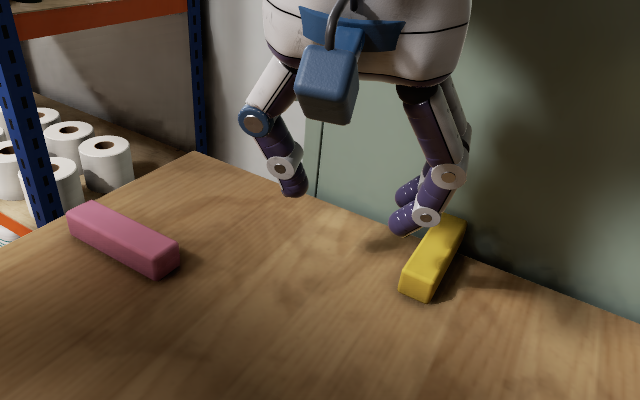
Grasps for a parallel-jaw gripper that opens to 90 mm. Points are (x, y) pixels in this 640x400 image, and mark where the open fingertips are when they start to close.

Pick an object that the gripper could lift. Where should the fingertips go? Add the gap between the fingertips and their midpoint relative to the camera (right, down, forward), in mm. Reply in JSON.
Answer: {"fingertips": [[98, 282], [145, 217]], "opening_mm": 74, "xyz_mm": [-141, 34, 332]}

